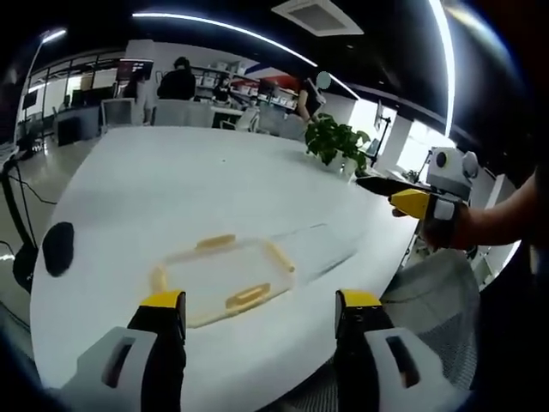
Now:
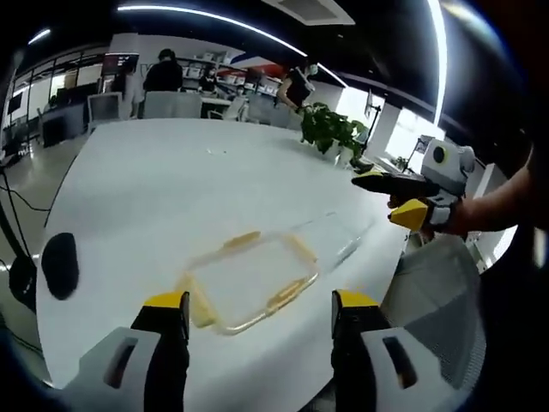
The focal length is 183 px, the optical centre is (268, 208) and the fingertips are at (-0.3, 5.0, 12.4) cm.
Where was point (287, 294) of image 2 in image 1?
[249, 298]
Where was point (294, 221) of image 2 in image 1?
[280, 230]
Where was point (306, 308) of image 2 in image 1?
[276, 316]
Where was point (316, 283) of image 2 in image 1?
[290, 292]
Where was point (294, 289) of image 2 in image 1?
[258, 294]
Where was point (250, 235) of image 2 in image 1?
[225, 238]
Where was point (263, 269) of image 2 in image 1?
[234, 272]
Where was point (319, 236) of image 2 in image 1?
[300, 247]
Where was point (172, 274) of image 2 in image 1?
[150, 267]
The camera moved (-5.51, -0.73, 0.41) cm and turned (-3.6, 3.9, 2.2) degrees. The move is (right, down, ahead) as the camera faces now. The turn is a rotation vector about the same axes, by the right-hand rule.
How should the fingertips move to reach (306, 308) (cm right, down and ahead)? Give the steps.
In image 1: (276, 316)
Lens distortion: too large to triangulate
Estimated depth ≈ 21.4 cm
Right of the camera ≈ 5.1 cm
Down from the camera ≈ 13.4 cm
From the fingertips = (right, down, depth) - fingertips = (5.1, 13.4, 21.4) - (-0.3, 5.0, 12.4) = (5.4, 8.4, 9.0) cm
Would closing now pinch that exact spot? no
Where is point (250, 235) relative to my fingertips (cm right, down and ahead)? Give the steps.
In image 1: (225, 238)
Lens distortion: small
Without the rotation = (225, 238) rotated by (3.6, -3.9, -2.2) degrees = (213, 229)
Shift in x = 213 - 250 = -37 px
Pixels from centre = 213 - 268 = -55 px
Depth = (focal length × move right - pixels from centre × move ahead) / shift = (183 × (-5.51) - (-55) × 0.41) / (-37) = (-1008.33 - (-22.55)) / (-37) = -985.78 / (-37) = 26.6 cm
Right of the camera = (x - centre x) × depth / focal length = (250 - 268) × 26.6 / 183 = -2.6 cm
Down from the camera = (y - centre y) × depth / focal length = (235 - 208) × 26.6 / 183 = 3.9 cm
From the fingertips = (right, down, depth) - fingertips = (-2.6, 3.9, 26.6) - (-0.3, 5.0, 12.4) = (-2.3, -1.1, 14.2) cm
Would closing now pinch that exact spot? no
